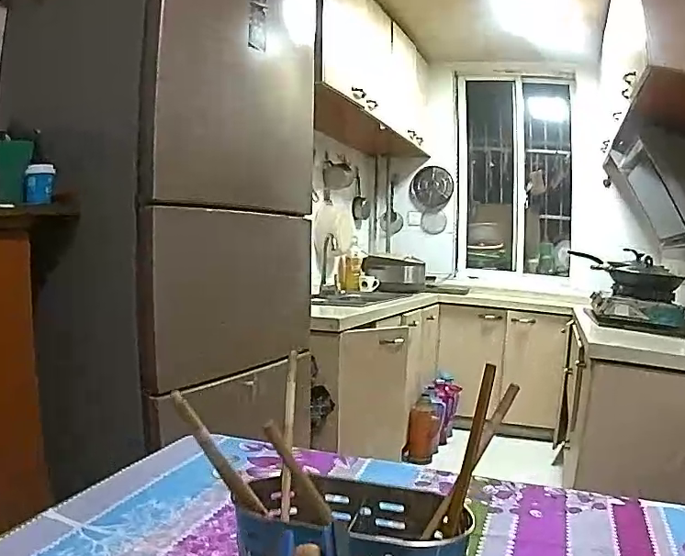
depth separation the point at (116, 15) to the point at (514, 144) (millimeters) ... 2545
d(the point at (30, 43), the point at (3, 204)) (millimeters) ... 528
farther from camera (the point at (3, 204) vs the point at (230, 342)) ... point at (230, 342)
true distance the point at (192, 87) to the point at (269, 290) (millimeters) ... 489
